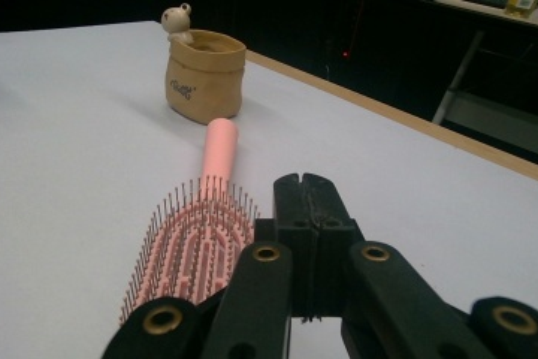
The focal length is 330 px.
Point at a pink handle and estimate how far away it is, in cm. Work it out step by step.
Pixel: (221, 138)
Edges: (205, 152), (233, 155)
Apparent span = √((233 − 205)² + (155 − 152)²) = 28 px
Physical span ≈ 2.3 cm
Depth = focal length × physical span / apparent span = 330 × 2.3 / 28 = 27.1 cm
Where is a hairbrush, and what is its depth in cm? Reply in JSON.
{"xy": [199, 234], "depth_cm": 20.6}
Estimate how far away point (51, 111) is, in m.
0.326
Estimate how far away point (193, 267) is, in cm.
18.8
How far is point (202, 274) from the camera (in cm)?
18.4
